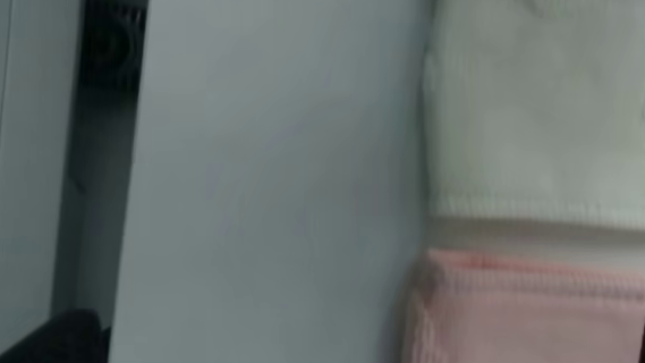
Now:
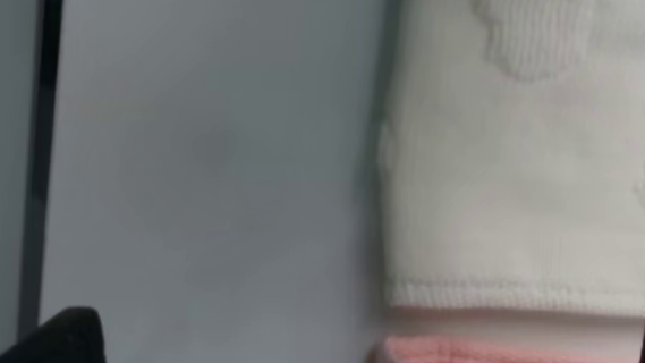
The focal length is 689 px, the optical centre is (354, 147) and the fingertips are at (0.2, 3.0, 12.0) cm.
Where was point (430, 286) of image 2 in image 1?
[468, 198]
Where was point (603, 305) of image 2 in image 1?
[615, 219]
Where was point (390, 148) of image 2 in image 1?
[434, 75]
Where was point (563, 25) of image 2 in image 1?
out of view
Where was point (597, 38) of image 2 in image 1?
out of view
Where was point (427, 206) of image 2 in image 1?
[465, 127]
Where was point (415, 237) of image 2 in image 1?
[455, 155]
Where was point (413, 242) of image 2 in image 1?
[453, 159]
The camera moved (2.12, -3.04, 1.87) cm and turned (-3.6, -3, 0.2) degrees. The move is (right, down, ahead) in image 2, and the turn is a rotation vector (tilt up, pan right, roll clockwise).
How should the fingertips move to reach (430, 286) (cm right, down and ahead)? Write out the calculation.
Match in image 1: (468, 198)
Lens distortion: small
Corrected for the turn = (468, 198) rotated by (3.6, 3, -0.2) degrees = (505, 154)
Shift in y = 154 - 286 = -132 px
Pixels from centre = 154 - 147 = 7 px
Depth = (focal length * move down - pixels from centre * move ahead) / shift = (689 * (-3.04) - 7 * 1.87) / (-132) = (-2094.56 - 13.09) / (-132) = -2107.65 / (-132) = 16.0 cm
Right of the camera = (x - centre x) * depth / focal length = (430 - 354) * 16.0 / 689 = 1.8 cm
Down from the camera = (y - centre y) * depth / focal length = (286 - 147) * 16.0 / 689 = 3.2 cm
From the fingertips = (right, down, depth) - fingertips = (1.8, 3.2, 16.0) - (0.2, 3.0, 12.0) = (1.6, 0.2, 4.0) cm
If I closed now, would that point be between the fingertips? no
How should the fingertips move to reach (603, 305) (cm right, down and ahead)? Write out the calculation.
Match in image 1: (615, 219)
Lens distortion: small
Corrected for the turn = (615, 219) rotated by (3.6, 3, -0.2) degrees = (656, 176)
Shift in y = 176 - 305 = -129 px
Pixels from centre = 176 - 147 = 29 px
Depth = (focal length * move down - pixels from centre * move ahead) / shift = (689 * (-3.04) - 29 * 1.87) / (-129) = (-2094.56 - 54.23) / (-129) = -2148.79 / (-129) = 16.7 cm
Right of the camera = (x - centre x) * depth / focal length = (603 - 354) * 16.7 / 689 = 6.0 cm
Down from the camera = (y - centre y) * depth / focal length = (305 - 147) * 16.7 / 689 = 3.8 cm
From the fingertips = (right, down, depth) - fingertips = (6.0, 3.8, 16.7) - (0.2, 3.0, 12.0) = (5.8, 0.8, 4.7) cm
If I closed now, would that point be between the fingertips? no
